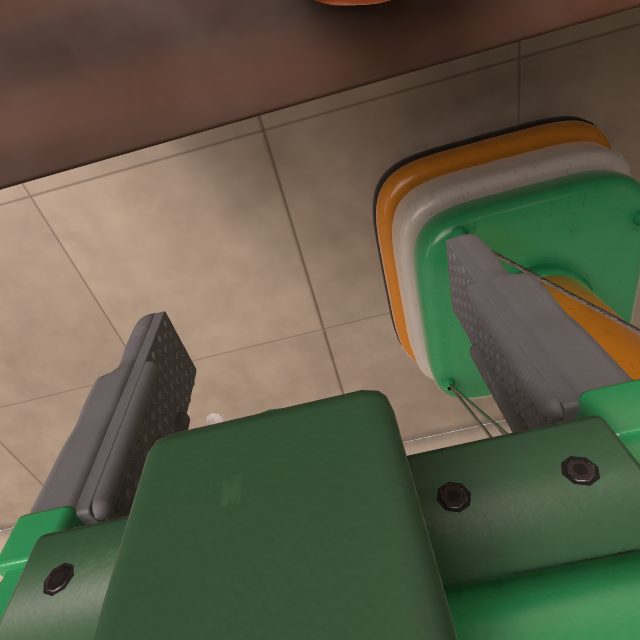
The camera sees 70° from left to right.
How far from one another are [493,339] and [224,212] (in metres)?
0.931

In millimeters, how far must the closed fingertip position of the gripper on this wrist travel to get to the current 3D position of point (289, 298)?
964

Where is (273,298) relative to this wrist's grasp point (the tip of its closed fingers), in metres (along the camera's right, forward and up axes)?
(-0.111, 0.957, 0.049)

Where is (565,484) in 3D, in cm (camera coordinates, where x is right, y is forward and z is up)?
(3.4, 6.3, -2.3)

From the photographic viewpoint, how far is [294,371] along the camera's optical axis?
125.1 cm

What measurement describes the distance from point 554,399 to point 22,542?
0.346 ft

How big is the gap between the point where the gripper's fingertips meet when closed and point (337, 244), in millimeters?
904

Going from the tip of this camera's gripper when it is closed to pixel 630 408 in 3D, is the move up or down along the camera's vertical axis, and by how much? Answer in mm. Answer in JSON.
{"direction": "down", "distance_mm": 19}

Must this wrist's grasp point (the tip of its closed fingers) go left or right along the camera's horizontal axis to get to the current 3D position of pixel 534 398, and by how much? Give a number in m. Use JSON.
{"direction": "right", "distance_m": 0.046}

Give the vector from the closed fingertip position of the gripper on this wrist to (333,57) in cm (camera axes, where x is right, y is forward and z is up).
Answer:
(0.8, 2.1, 9.9)

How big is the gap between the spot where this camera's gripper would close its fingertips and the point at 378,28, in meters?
0.112

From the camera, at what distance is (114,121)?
18.7cm

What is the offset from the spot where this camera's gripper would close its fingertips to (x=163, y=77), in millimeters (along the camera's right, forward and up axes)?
(-59, 21, 91)

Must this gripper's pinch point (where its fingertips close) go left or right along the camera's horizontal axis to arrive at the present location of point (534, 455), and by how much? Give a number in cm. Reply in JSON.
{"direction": "right", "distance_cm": 3.4}

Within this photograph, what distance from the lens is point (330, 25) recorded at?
17.3cm

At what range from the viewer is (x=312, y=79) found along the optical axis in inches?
7.21

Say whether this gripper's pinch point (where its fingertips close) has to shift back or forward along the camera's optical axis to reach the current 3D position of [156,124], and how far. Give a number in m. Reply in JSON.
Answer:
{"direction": "forward", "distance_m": 0.030}

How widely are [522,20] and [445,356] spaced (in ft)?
2.391

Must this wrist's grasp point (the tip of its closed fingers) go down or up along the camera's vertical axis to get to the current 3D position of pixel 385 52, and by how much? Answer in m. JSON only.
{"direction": "up", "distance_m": 0.101}

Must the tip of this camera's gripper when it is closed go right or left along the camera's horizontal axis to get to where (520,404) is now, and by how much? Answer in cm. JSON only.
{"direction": "right", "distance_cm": 5.1}
